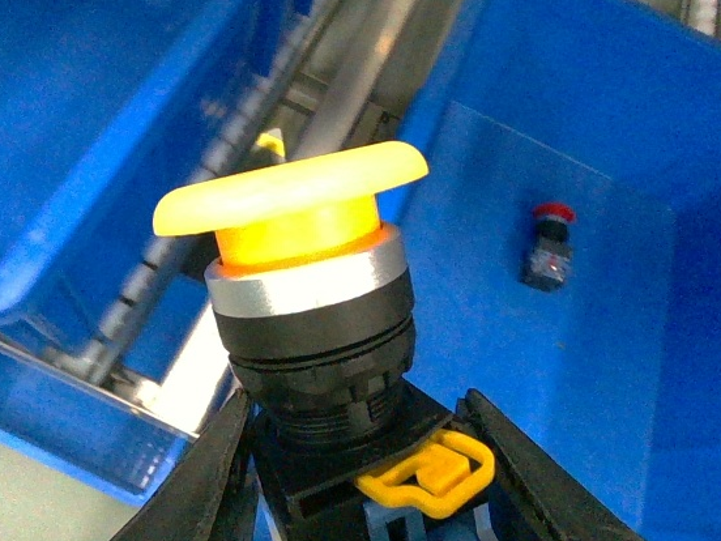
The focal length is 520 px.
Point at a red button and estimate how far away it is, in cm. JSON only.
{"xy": [550, 246], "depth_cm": 45.8}
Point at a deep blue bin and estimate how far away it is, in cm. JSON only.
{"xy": [635, 362], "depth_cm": 45.7}
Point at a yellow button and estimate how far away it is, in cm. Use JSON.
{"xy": [291, 204], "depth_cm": 6.8}
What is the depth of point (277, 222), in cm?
7.2
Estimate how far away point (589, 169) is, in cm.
54.6
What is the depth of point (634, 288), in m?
0.488
